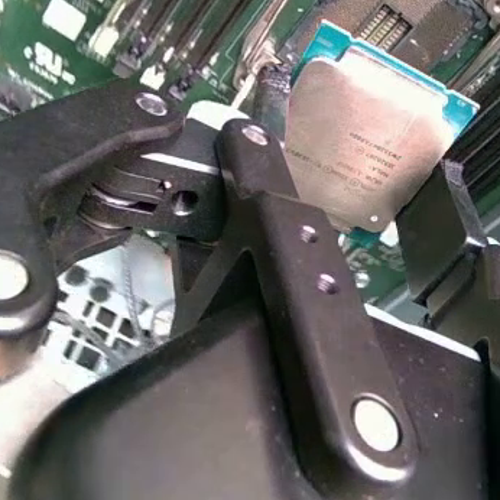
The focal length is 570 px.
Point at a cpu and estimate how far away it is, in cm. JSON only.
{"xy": [366, 145], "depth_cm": 14.5}
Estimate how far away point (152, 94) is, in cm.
10.7
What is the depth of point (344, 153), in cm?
14.6
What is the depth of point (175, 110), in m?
0.106
